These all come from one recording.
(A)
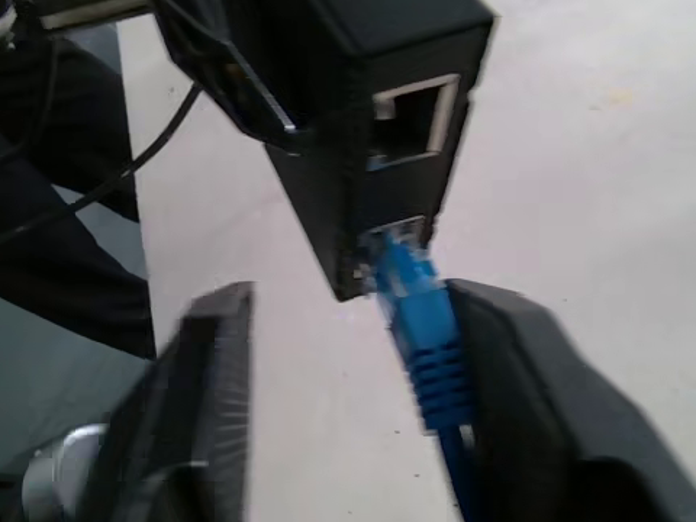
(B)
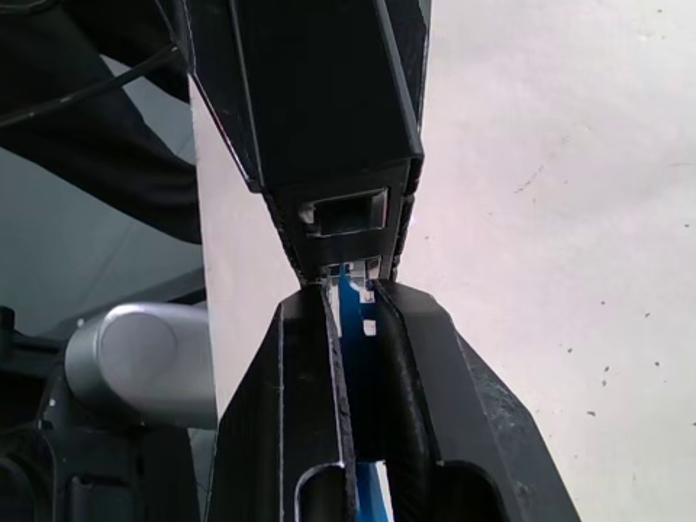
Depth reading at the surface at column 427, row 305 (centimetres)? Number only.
8.5
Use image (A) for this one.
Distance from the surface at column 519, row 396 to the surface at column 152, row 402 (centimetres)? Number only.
4.3
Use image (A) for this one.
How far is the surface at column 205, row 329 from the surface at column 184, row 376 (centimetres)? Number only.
1.0
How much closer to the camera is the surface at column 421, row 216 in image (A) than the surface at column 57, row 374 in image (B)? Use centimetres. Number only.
30.3
